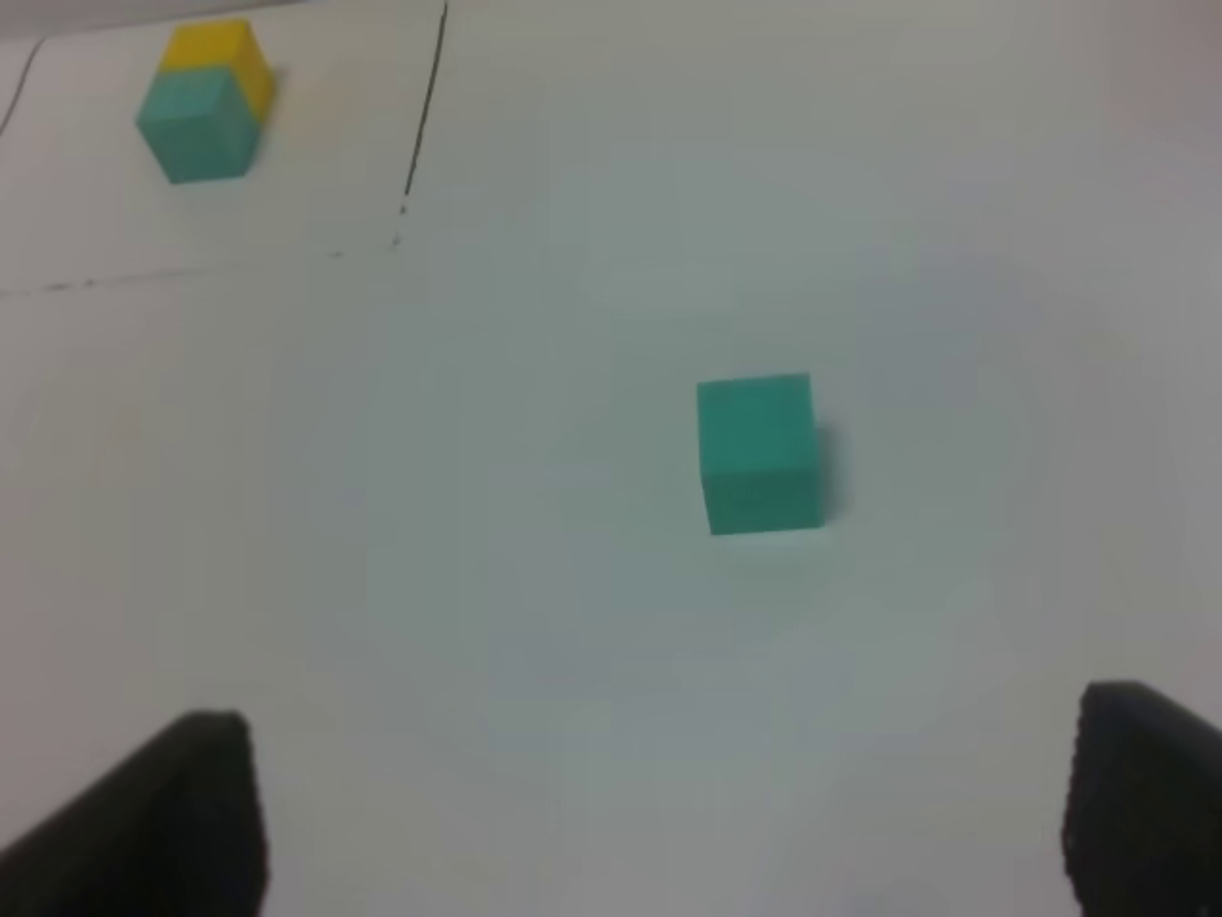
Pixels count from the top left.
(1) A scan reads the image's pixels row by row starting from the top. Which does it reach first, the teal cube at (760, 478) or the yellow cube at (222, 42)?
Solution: the yellow cube
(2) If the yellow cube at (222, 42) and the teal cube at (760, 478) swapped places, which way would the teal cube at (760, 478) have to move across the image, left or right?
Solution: left
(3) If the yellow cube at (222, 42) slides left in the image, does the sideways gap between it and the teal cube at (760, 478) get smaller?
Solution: no
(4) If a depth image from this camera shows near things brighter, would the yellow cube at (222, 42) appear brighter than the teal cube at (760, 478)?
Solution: no
